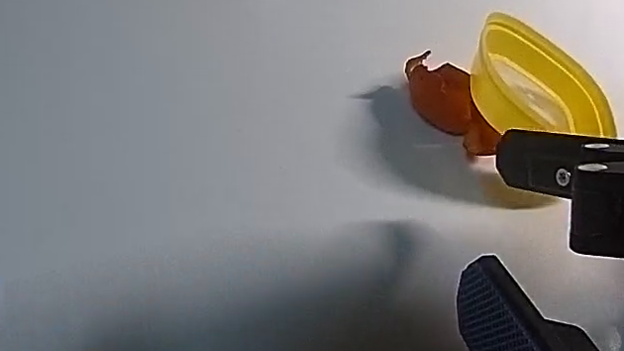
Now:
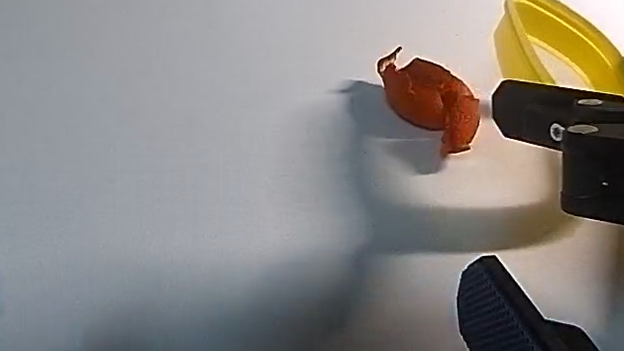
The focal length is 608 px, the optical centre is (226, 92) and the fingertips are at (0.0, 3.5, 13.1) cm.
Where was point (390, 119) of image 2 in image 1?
[415, 123]
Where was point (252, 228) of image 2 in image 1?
[265, 231]
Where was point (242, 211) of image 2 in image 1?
[255, 215]
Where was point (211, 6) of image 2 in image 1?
[227, 14]
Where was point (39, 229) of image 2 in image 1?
[47, 232]
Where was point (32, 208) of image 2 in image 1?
[50, 211]
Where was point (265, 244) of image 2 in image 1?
[278, 247]
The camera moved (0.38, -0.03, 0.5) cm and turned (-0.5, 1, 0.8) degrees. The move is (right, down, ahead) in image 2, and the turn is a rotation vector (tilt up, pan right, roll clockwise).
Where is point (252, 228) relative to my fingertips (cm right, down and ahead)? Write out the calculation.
Same point in image 1: (265, 231)
Lens distortion: small
Without the rotation = (265, 231) rotated by (0.5, -1, -0.8) degrees = (256, 225)
Parallax in x = 256 - 252 = 4 px, too small to triangulate
Estimated depth ≈ 20.1 cm
Right of the camera = (x - centre x) × depth / focal length = (252 - 226) × 20.1 / 608 = 0.9 cm
Down from the camera = (y - centre y) × depth / focal length = (228 - 92) × 20.1 / 608 = 4.5 cm
Offset = (right, down, depth) - fingertips = (0.9, 4.5, 20.1) - (0.0, 3.5, 13.1) = (0.9, 1.0, 7.0) cm
Would the fingertips close on that exact spot? no
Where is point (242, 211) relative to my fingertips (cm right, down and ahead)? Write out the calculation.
Same point in image 1: (255, 215)
Lens distortion: small
Without the rotation = (255, 215) rotated by (0.5, -1, -0.8) degrees = (246, 209)
Parallax in x = 246 - 242 = 4 px, too small to triangulate
Estimated depth ≈ 20.7 cm
Right of the camera = (x - centre x) × depth / focal length = (242 - 226) × 20.7 / 608 = 0.5 cm
Down from the camera = (y - centre y) × depth / focal length = (211 - 92) × 20.7 / 608 = 4.1 cm
Offset = (right, down, depth) - fingertips = (0.5, 4.1, 20.7) - (0.0, 3.5, 13.1) = (0.5, 0.6, 7.6) cm
Would the fingertips close on that exact spot? no
